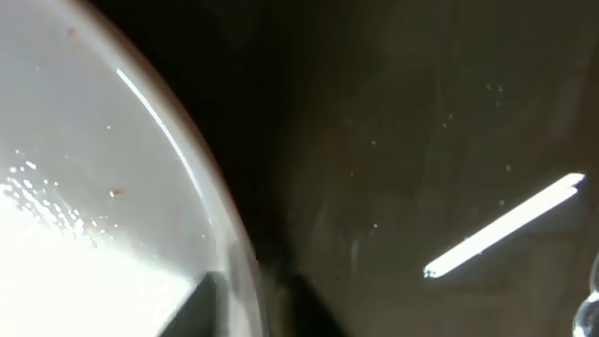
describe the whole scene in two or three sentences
A glossy white dish with a curved rim fills the left side, with strong glare near the bottom and a few reddish specks on it. The rest is a dark, shiny brown surface with small bright dots and a slanted white streak of light on the right. Something shiny just pokes in at the lower right edge, and there are dark blurry shapes at the bottom.
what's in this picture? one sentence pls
A close-up of the curved edge of a shiny white dish with a few small specks on it, against a dark, glossy surface with a bright streak of reflected light.
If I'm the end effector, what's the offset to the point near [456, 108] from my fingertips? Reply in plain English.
It's 40 millimetres right, 45 millimetres up and 3 millimetres forward.
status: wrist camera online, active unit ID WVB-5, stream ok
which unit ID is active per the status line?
WVB-5
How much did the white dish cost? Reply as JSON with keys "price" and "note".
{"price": null, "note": "can't tell the price from a photo"}
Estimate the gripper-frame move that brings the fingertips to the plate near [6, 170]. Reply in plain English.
62 millimetres left, 23 millimetres up and 17 millimetres forward to get there.
